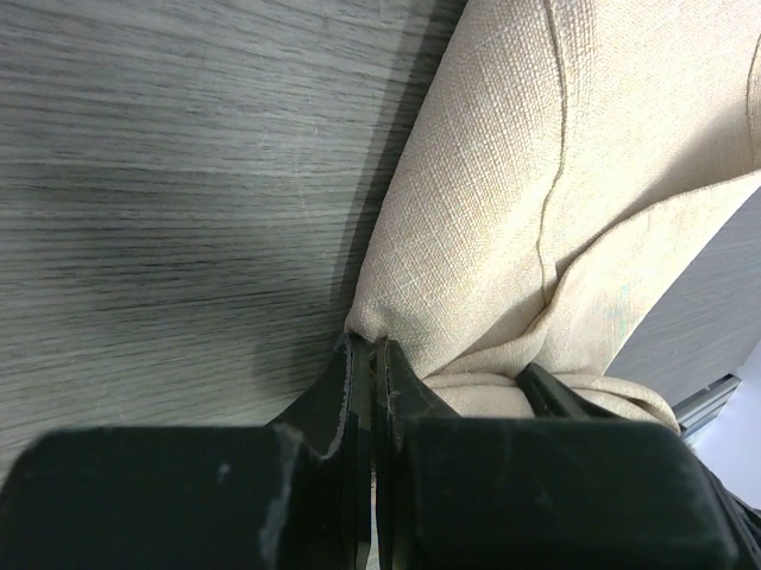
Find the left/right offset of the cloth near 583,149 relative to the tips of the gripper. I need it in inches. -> 3.1 in right, approximately.
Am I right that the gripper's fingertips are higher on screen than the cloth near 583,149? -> No.
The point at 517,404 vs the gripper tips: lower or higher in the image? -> The point at 517,404 is lower in the image.
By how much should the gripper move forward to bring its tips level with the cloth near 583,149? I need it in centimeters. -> 6.9 cm.
